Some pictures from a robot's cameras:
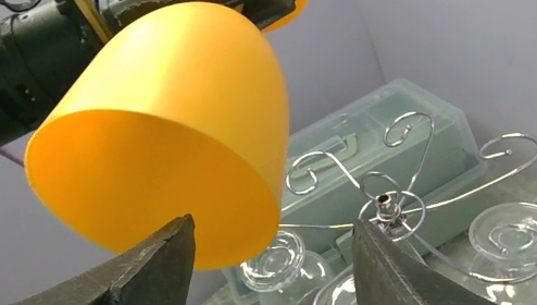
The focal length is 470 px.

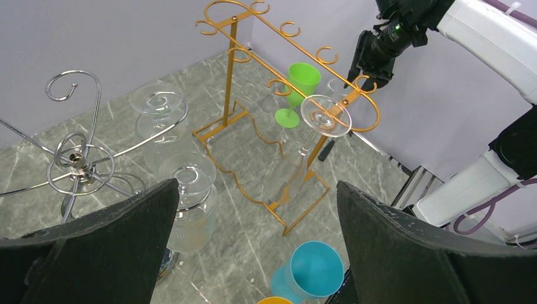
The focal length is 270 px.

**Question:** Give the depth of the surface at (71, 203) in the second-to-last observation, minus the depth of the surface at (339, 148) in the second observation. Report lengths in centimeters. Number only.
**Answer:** -62

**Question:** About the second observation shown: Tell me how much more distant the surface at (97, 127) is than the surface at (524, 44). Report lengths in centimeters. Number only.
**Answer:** 32

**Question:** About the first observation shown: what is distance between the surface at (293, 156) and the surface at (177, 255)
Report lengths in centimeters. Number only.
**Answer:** 61

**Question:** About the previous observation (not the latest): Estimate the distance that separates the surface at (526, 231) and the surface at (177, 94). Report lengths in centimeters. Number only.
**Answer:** 25

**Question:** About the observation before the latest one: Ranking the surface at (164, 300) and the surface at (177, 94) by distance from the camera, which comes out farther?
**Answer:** surface at (177, 94)

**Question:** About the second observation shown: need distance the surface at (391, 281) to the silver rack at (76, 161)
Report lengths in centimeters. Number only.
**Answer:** 27

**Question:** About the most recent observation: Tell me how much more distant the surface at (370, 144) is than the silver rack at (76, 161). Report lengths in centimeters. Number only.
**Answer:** 57

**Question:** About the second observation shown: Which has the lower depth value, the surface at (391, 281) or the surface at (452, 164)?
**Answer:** surface at (391, 281)

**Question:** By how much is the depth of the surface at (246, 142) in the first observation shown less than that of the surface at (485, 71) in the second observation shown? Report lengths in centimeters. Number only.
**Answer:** 44

